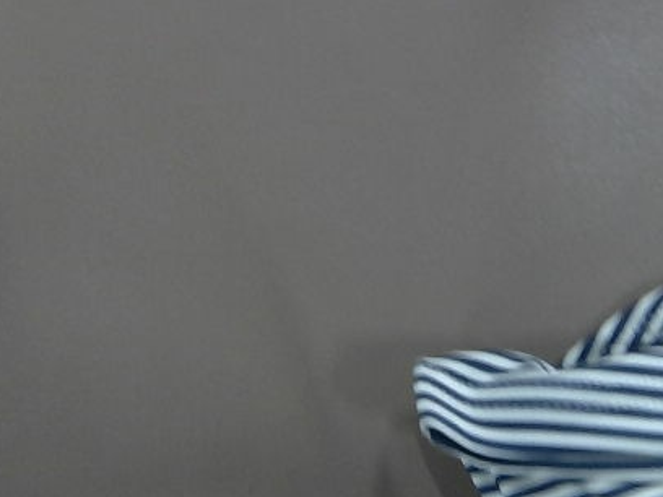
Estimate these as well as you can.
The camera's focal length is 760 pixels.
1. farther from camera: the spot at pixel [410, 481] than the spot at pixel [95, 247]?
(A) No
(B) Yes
A
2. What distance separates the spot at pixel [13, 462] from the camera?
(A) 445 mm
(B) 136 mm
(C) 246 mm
C
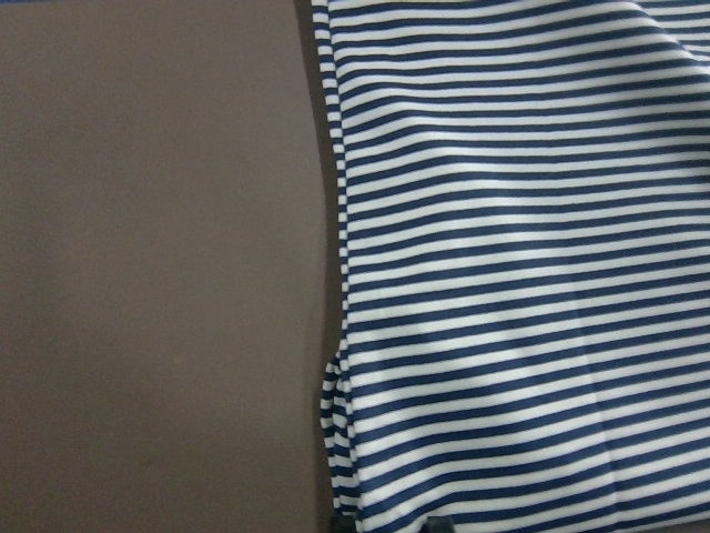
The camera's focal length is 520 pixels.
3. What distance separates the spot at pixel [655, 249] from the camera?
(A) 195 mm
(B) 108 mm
A
